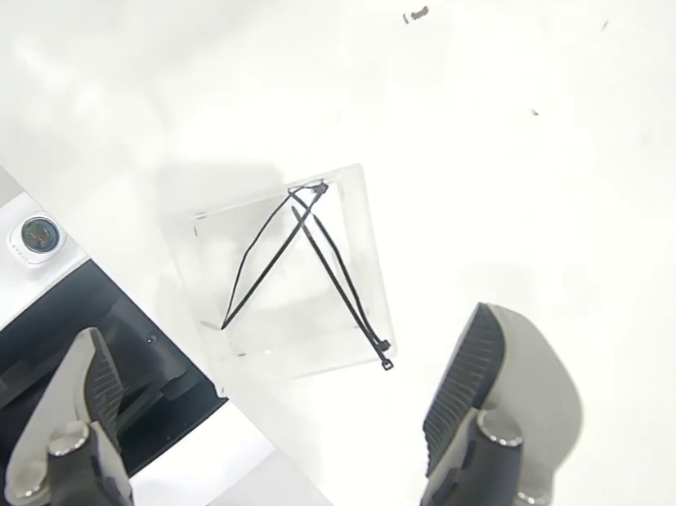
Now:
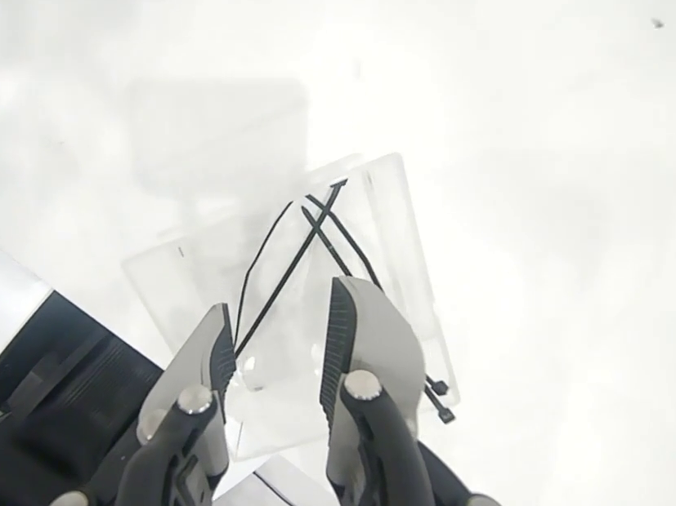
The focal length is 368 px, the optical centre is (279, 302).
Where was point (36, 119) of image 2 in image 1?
[100, 118]
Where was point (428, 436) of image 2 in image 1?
[380, 413]
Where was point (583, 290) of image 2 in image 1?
[498, 293]
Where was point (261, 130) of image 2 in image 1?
[267, 146]
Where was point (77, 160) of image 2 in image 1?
[125, 151]
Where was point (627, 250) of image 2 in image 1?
[527, 264]
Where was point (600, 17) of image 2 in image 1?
[500, 100]
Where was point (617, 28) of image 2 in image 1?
[511, 108]
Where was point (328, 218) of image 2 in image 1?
[310, 216]
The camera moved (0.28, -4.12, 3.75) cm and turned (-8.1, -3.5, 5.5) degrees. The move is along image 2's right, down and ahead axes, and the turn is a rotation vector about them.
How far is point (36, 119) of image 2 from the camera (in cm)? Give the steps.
Same point in image 1: (100, 118)
Lens distortion: small
Corrected for the turn = (100, 118) rotated by (8.1, 3.5, -5.5) degrees = (94, 73)
Disparity in x = 94 - 36 = 58 px
Pixels from centre = 94 - 279 = -185 px
Depth = (focal length * move right - pixels from centre * move ahead) / disparity = (368 * 0.28 - (-185) * 3.75) / 58 = (103.04 - (-693.75)) / 58 = 796.79 / 58 = 13.7 cm
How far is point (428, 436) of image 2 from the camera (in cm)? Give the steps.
Same point in image 1: (380, 413)
Lens distortion: small
Corrected for the turn = (380, 413) rotated by (8.1, 3.5, -5.5) degrees = (409, 349)
Disparity in y = 349 - 436 = -87 px
Pixels from centre = 349 - 302 = 47 px
Depth = (focal length * move down - pixels from centre * move ahead) / disparity = (368 * (-4.12) - 47 * 3.75) / (-87) = (-1516.16 - 176.25) / (-87) = -1692.41 / (-87) = 19.5 cm
